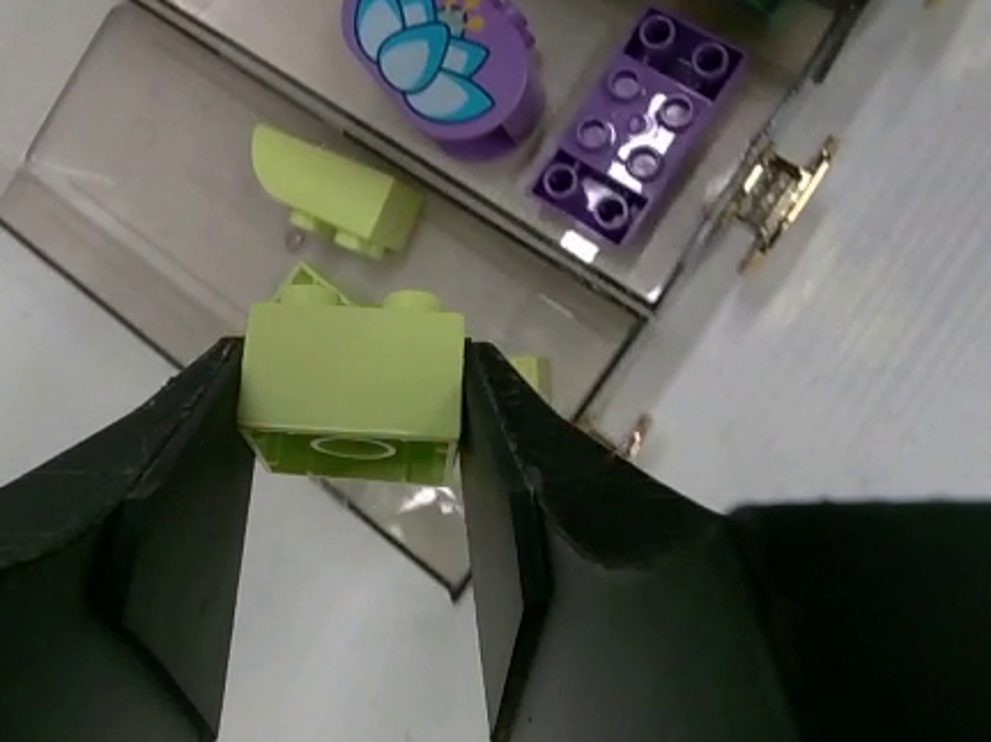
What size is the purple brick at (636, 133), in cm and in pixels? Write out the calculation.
Actual size ≈ 6.2 cm
Edges: (578, 221), (704, 32)
Size in the image = sqrt((704 - 578)^2 + (221 - 32)^2) = 227 px
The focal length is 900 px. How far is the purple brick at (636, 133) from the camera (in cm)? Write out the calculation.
Distance from the camera = focal length * actual size / size in the image = 900 * 6.2 / 227 = 24.6 cm
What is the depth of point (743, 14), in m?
0.233
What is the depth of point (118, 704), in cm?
7.4
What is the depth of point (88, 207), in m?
0.324
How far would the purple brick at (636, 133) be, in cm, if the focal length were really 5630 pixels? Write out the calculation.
Distance from the camera = focal length * actual size / size in the image = 5630 * 6.2 / 227 = 153.8 cm
